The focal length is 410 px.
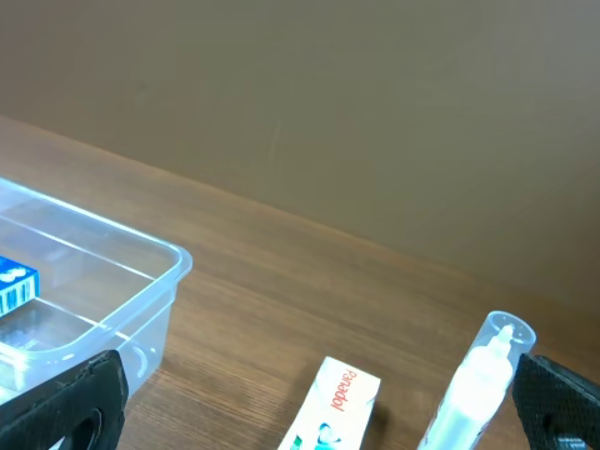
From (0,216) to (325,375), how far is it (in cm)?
30.1

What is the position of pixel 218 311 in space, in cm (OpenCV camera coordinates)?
(-8.0, 8.6, 41.0)

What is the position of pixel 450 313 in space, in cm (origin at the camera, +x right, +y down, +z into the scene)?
(19.2, 11.2, 50.1)

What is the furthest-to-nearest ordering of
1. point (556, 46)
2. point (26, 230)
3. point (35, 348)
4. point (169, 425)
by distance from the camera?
point (556, 46) → point (26, 230) → point (35, 348) → point (169, 425)

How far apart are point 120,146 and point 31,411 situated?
0.705m

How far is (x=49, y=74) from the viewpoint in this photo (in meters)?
0.692

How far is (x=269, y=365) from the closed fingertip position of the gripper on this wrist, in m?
0.281

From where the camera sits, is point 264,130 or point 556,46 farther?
point 264,130

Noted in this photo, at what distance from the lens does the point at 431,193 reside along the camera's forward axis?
0.576 meters

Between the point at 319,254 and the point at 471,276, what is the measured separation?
0.245m

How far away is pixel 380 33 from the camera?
0.516 meters

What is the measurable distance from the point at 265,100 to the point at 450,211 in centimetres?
31.6

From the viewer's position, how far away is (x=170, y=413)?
0.299 metres

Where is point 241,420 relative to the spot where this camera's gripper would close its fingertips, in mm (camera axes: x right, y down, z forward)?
(-50, 111, 210)

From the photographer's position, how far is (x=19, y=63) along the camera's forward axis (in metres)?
0.701

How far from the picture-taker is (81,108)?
27.48 inches

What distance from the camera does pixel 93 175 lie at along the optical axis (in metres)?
0.622

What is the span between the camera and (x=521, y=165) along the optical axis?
525 millimetres

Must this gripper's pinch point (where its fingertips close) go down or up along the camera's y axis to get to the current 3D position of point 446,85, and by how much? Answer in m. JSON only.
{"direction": "up", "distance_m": 0.217}

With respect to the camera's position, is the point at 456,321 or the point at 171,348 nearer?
the point at 171,348

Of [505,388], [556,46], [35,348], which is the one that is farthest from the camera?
[556,46]

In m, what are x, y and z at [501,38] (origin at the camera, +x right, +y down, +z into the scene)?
(0.248, -0.229, 0.475)

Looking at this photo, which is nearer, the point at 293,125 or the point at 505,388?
the point at 505,388

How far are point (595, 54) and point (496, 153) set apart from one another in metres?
0.156

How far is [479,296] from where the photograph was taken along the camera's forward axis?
1.820 ft

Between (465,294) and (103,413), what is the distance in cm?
54.3

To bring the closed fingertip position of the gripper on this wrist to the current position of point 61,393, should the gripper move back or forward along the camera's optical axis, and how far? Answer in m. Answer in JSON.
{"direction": "back", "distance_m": 0.020}
